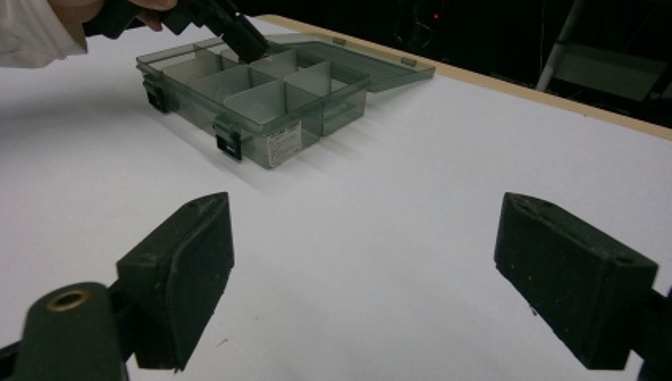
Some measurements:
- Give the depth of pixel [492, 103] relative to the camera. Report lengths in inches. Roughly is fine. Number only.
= 15
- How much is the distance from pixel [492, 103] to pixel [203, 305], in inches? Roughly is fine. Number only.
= 15
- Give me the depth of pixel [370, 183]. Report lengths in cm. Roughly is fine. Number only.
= 26
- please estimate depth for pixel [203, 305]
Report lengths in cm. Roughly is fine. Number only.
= 8
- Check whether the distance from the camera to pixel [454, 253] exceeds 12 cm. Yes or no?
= Yes.
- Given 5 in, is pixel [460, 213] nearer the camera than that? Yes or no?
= No.
